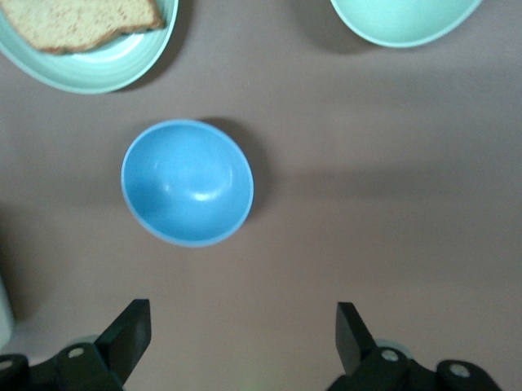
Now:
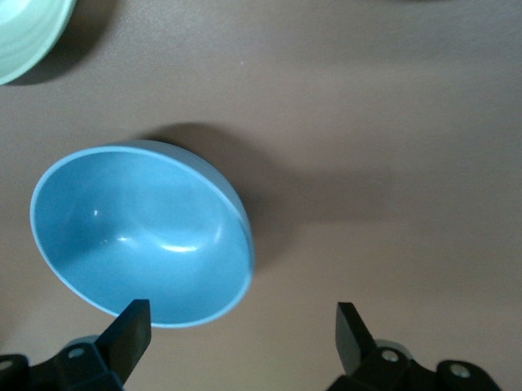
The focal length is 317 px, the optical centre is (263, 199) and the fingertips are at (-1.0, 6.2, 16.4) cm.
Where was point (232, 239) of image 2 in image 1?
[240, 182]
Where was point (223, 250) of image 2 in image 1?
[234, 191]
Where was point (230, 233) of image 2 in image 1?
[239, 179]
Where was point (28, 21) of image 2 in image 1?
[132, 55]
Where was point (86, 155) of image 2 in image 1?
[160, 128]
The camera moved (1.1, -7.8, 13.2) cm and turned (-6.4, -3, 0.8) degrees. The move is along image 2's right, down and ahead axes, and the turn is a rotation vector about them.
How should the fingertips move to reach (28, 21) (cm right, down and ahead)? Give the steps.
Match in image 1: (132, 55)
Lens distortion: small
With the camera's turn undone = (132, 55) rotated by (6.4, 3, -0.8) degrees = (142, 15)
Disparity in x = 142 - 28 = 114 px
Pixels from centre = 142 - 263 = -121 px
Depth = (focal length * move right - pixels from centre * move ahead) / disparity = (317 * 1.1 - (-121) * 13.2) / 114 = (348.7 - (-1597.2)) / 114 = 1945.9 / 114 = 17.1 cm
Right of the camera: about -12.8 cm
Down from the camera: about -9.7 cm
From the fingertips = (right, down, depth) - fingertips = (-12.8, -9.7, 17.1) - (-1.0, 6.2, 16.4) = (-11.8, -15.9, 0.7) cm
Between the fingers? no
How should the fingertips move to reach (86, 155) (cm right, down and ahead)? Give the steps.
Match in image 1: (160, 128)
Lens distortion: small
With the camera's turn undone = (160, 128) rotated by (6.4, 3, -0.8) degrees = (174, 93)
Disparity in x = 174 - 86 = 88 px
Pixels from centre = 174 - 263 = -89 px
Depth = (focal length * move right - pixels from centre * move ahead) / disparity = (317 * 1.1 - (-89) * 13.2) / 88 = (348.7 - (-1174.8)) / 88 = 1523.5 / 88 = 17.3 cm
Right of the camera = (x - centre x) * depth / focal length = (86 - 263) * 17.3 / 317 = -9.7 cm
Down from the camera = (y - centre y) * depth / focal length = (155 - 199) * 17.3 / 317 = -2.4 cm
From the fingertips = (right, down, depth) - fingertips = (-9.7, -2.4, 17.3) - (-1.0, 6.2, 16.4) = (-8.7, -8.6, 0.9) cm
Between the fingers? no
